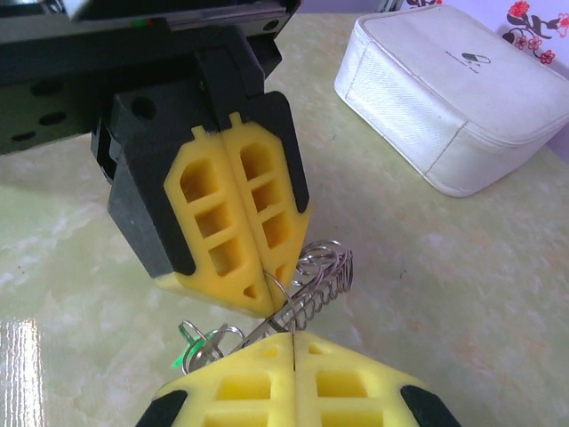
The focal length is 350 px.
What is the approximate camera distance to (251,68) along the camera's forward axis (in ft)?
0.33

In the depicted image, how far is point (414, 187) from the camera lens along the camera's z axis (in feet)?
1.36

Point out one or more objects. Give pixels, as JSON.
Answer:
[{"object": "keyring", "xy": [322, 274]}]

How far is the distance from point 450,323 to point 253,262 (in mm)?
280

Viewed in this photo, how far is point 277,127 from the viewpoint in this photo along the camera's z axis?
0.11 m

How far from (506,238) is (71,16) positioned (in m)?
0.45

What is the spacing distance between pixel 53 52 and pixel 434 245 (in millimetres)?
368

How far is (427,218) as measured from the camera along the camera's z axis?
0.39 m

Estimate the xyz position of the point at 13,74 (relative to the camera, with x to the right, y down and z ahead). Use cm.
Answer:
(-5.5, -2.8, 6.9)

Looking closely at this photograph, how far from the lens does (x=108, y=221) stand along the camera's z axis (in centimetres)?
30.9

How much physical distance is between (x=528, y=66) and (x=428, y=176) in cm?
21.3

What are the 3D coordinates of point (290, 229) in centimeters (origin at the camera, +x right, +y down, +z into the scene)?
(0.1, 0.5, 11.5)

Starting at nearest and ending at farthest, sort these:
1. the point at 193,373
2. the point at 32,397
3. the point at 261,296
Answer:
the point at 193,373 → the point at 261,296 → the point at 32,397

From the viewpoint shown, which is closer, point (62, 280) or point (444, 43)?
point (62, 280)

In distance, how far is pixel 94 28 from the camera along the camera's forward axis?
7.8 centimetres

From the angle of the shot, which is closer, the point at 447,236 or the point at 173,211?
the point at 173,211

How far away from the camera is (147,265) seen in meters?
0.11

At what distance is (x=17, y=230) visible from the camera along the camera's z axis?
0.29 meters
